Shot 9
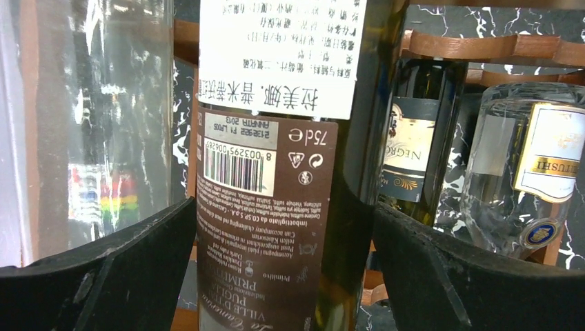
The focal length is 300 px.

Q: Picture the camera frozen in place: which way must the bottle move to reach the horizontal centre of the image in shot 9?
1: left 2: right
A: 1
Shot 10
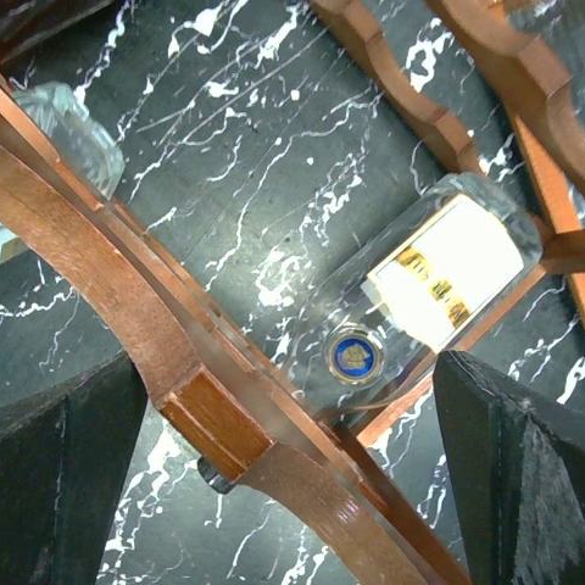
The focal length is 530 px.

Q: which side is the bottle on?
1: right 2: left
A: 1
